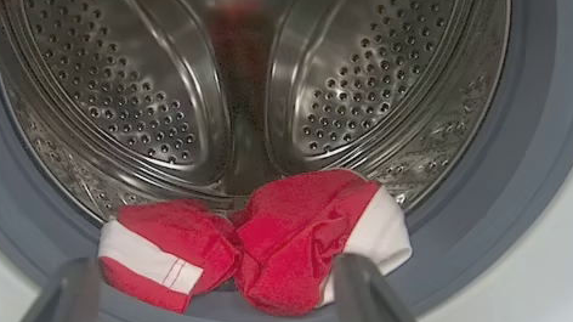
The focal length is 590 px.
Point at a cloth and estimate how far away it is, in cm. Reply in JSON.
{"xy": [169, 248], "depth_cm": 38.3}
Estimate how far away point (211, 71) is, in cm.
65.6
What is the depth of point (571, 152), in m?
0.30
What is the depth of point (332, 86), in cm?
64.6
